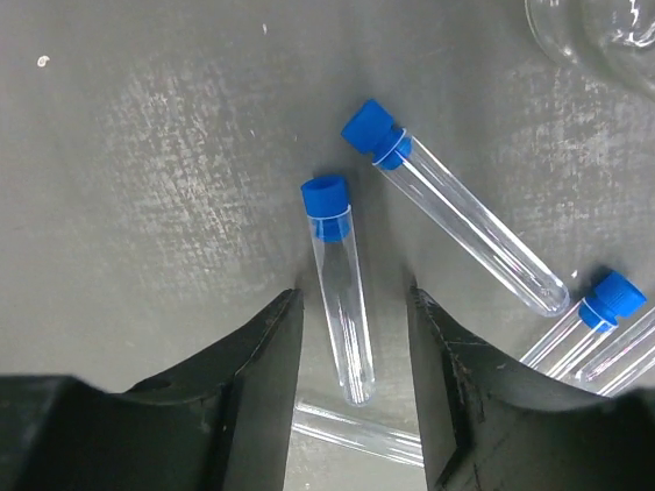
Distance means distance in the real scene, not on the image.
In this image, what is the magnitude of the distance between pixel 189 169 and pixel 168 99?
2.1 centimetres

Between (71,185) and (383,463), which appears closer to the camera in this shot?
(71,185)

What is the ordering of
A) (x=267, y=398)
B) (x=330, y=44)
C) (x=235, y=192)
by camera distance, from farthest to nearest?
(x=235, y=192) → (x=330, y=44) → (x=267, y=398)

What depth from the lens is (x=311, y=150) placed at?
132 mm

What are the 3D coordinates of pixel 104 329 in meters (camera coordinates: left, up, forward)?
(0.082, -0.031, 0.171)

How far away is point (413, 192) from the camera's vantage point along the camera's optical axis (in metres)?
0.13

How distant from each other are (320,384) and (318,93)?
10.5cm

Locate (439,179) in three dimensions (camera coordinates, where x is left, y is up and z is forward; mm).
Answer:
(-33, 19, 131)

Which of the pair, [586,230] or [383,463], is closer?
[586,230]

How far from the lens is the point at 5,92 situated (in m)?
0.13

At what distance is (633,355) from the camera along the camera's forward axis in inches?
5.95

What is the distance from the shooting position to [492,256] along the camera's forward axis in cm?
14.1

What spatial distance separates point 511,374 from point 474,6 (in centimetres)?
8.9

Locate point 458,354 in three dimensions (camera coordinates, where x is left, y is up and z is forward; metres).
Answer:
(-0.026, -0.022, 0.089)

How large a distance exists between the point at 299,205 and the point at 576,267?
0.292 feet

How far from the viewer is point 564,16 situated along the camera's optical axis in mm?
109

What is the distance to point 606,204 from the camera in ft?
0.42

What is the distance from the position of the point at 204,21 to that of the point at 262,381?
92 mm

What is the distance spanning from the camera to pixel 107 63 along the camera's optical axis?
0.13m

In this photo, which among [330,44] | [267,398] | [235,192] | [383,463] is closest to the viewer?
[267,398]

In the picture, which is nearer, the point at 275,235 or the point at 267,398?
the point at 267,398

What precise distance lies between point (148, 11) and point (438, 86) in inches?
3.10

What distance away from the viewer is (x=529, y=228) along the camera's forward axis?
5.32 inches
